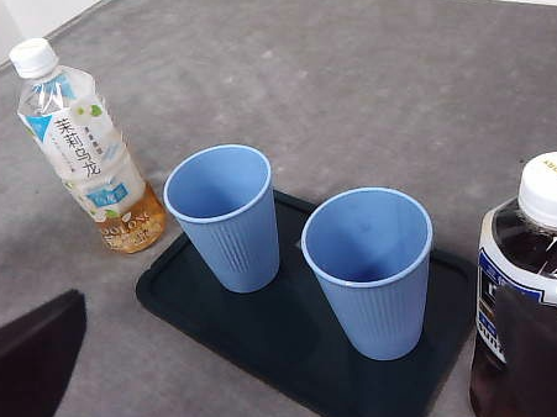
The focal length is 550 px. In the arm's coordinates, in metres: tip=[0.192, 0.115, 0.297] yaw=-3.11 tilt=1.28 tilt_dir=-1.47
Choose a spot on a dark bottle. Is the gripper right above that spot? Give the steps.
Dark bottle: pixel (546, 284)
Going straight down, the gripper lands: below the image
Error right in the image ≈ 0.087 m
Error up in the image ≈ 0.079 m
Image right, in the arm's axes = (cos(yaw), sin(yaw)) = (cos(-3.11), sin(-3.11)) = (-1.000, -0.032)
Image up, in the arm's axes = (-sin(yaw), cos(yaw)) = (0.032, -1.000)
Move = error right · image right + error up · image up = 0.087 · (-1.000, -0.032) + 0.079 · (0.032, -1.000) = (-0.084, -0.082) m
Target = tip + move = (0.192, 0.115) + (-0.084, -0.082) = (0.108, 0.033) m
Distance to move = √((-0.084)² + (-0.082)²) = 0.117 m
Lined up (within 0.02 m)? 0.117 ≥ 0.02, so no
